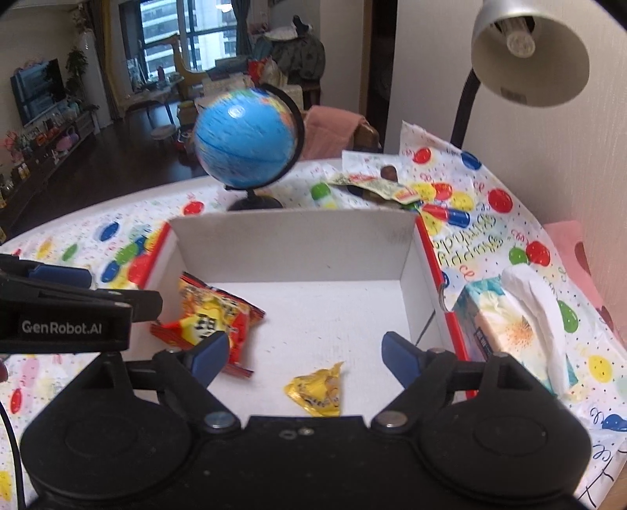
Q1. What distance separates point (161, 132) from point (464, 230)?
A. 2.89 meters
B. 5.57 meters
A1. A. 2.89 meters

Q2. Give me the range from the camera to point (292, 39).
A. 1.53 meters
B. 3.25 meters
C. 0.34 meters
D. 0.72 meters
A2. A. 1.53 meters

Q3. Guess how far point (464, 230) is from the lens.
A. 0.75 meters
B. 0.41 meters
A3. B. 0.41 meters

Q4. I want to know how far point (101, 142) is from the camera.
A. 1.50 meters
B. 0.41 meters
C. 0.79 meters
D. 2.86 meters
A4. D. 2.86 meters

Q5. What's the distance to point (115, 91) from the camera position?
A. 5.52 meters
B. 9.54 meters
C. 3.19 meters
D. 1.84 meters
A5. C. 3.19 meters

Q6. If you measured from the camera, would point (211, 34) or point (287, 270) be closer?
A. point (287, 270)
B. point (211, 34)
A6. A. point (287, 270)

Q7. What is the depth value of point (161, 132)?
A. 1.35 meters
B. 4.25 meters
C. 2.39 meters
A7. C. 2.39 meters

